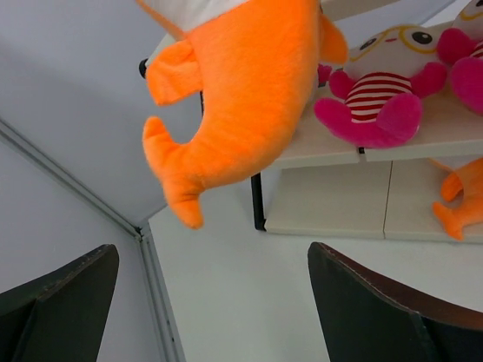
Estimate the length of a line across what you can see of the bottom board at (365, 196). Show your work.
Real size ≈ 30.5 cm
Edges: (275, 193), (438, 200)
Size in the image = √((438 - 275)² + (200 - 193)²) = 163 px
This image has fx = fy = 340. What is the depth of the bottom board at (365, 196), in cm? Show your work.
Distance = focal length × real size / size in the image = 340 × 30.5 / 163 = 63.6 cm
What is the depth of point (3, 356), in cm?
7.0
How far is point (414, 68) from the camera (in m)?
0.398
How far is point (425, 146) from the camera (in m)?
0.396
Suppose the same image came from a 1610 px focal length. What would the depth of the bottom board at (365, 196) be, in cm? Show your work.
Distance = focal length × real size / size in the image = 1610 × 30.5 / 163 = 301.3 cm
